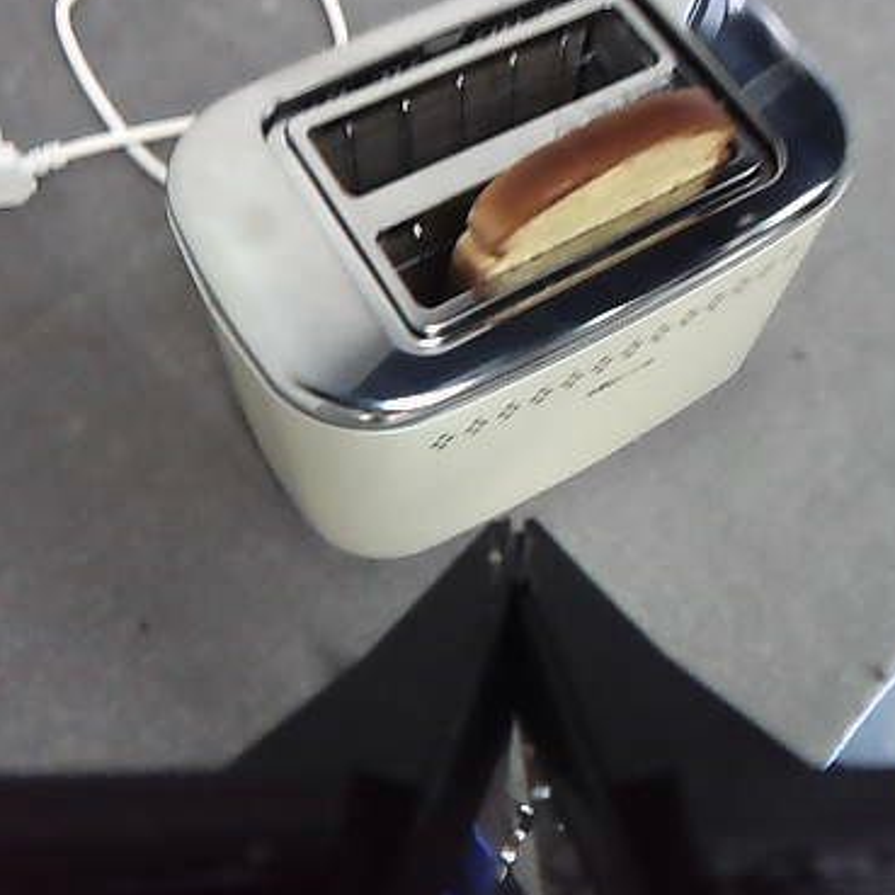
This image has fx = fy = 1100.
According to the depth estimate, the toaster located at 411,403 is 35.8 cm from the camera.
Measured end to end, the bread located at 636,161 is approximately 10.7 cm.
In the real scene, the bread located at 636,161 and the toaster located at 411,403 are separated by 10.9 cm, point to point.
